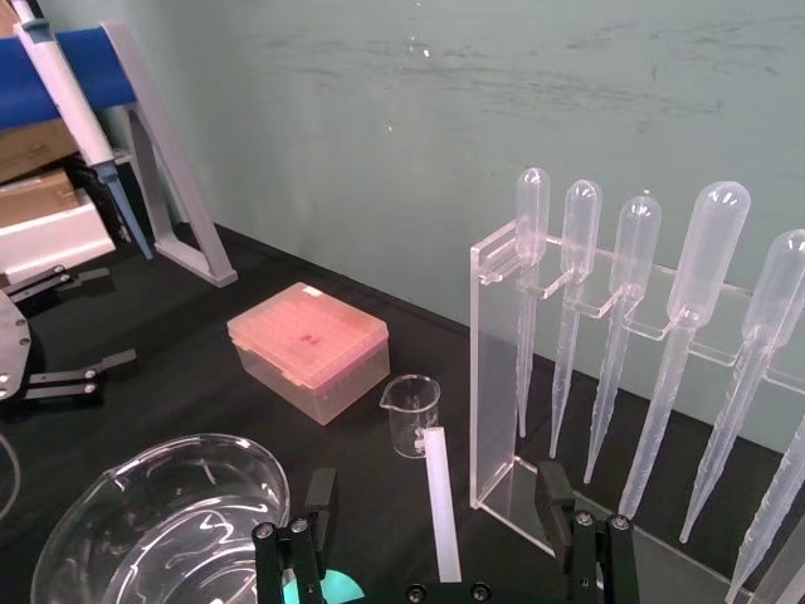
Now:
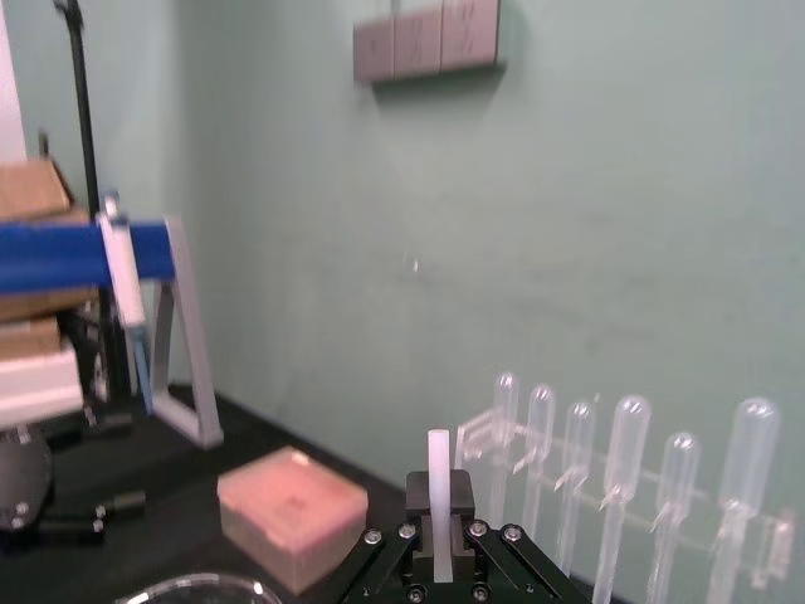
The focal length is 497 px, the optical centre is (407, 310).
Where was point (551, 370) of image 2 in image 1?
[592, 167]
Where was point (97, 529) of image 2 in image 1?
[89, 391]
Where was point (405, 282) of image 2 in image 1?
[416, 78]
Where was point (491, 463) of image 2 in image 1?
[515, 288]
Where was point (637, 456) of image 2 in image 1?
[721, 267]
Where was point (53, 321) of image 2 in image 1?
[61, 173]
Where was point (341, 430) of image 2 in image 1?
[367, 255]
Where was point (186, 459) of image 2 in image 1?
[202, 302]
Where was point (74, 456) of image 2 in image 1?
[91, 308]
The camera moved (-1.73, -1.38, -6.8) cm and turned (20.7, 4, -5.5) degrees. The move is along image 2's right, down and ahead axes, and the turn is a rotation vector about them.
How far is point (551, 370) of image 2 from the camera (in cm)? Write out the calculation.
In image 1: (592, 167)
Lens distortion: small
Corrected for the turn = (592, 167) rotated by (-20.7, -4, 5.5) degrees = (552, 367)
Parallax in y = 367 − 370 = -3 px, too small to triangulate
Depth by eye ≈ 70.0 cm
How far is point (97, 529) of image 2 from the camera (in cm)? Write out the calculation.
In image 1: (89, 391)
Lens distortion: small
Corrected for the turn = (89, 391) rotated by (-20.7, -4, 5.5) degrees = (-26, 566)
Parallax in x = -26 − 97 = -123 px
Pixels from centre = -26 − 407 = -433 px
Depth = (focal length × move right − pixels from centre × move ahead) / parallax = (497 × (-1.73) − (-433) × (-6.8)) / (-123) = (-859.81 − 2944.4) / (-123) = -3804.21 / (-123) = 30.9 cm
